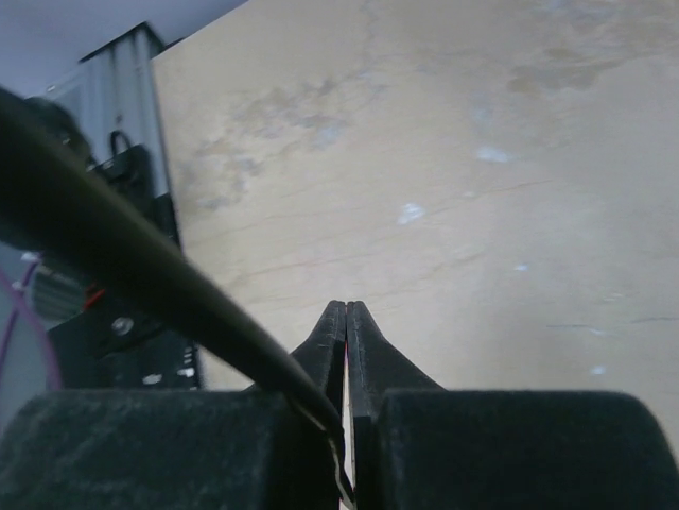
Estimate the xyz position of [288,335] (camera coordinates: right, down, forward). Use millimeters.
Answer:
(-35, 55, 319)

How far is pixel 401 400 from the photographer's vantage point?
35 mm

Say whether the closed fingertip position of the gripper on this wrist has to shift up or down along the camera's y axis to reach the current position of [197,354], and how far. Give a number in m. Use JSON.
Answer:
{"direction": "down", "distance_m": 0.055}

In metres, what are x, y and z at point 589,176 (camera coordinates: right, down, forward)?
(0.160, -0.050, 0.289)

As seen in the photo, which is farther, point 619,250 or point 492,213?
point 492,213

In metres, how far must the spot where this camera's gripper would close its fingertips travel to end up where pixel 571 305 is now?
0.173

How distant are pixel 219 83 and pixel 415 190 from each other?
252 mm

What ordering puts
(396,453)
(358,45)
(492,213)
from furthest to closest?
1. (358,45)
2. (492,213)
3. (396,453)

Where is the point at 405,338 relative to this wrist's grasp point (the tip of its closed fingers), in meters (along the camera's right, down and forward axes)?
(0.039, 0.035, 0.139)

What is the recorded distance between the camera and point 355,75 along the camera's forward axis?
1.311 feet

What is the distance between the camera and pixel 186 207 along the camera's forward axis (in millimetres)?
407

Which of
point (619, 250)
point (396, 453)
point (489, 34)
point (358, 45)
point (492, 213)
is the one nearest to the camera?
point (396, 453)

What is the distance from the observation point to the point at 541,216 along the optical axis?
290 mm

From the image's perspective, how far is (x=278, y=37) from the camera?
461 millimetres

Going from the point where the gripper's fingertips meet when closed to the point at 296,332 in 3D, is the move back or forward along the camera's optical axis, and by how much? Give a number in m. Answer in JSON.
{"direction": "forward", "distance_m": 0.169}

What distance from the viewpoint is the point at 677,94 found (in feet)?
0.955

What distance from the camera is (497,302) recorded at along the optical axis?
10.92 inches

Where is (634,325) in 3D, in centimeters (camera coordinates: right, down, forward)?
(16.2, 3.9, 24.5)

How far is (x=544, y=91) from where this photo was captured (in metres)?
0.326

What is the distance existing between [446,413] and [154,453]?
0.82 inches

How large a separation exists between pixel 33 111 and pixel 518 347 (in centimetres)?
32.9

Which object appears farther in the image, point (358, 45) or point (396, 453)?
point (358, 45)

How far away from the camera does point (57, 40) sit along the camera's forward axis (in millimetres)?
538

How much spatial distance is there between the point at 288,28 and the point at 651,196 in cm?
36.0

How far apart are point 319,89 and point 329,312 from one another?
0.325m

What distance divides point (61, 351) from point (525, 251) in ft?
1.195
